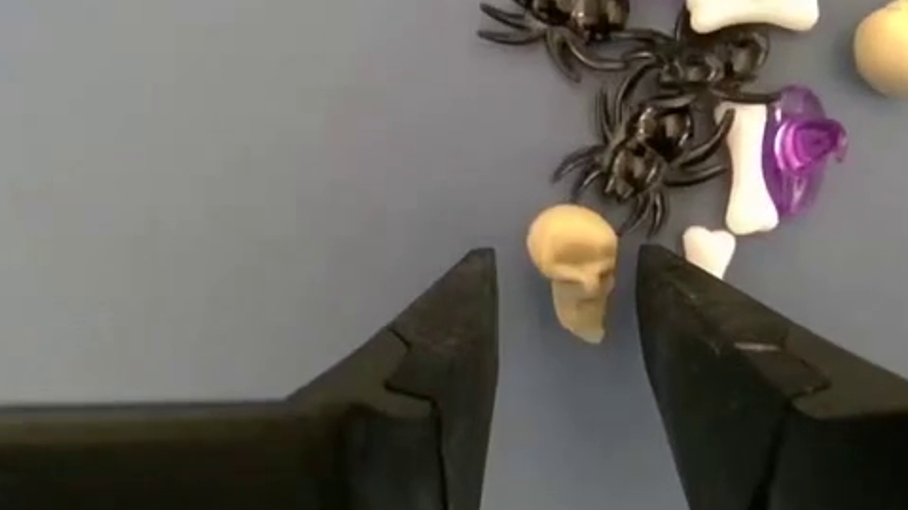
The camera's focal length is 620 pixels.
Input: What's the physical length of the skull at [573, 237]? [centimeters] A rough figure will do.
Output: 2 centimeters.
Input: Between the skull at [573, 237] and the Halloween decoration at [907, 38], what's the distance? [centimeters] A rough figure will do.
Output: 7 centimeters.
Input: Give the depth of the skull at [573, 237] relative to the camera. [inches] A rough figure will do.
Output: 4 inches.
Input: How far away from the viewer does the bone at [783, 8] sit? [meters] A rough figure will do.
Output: 0.11 meters.
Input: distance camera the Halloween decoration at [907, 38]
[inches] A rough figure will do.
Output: 4 inches.
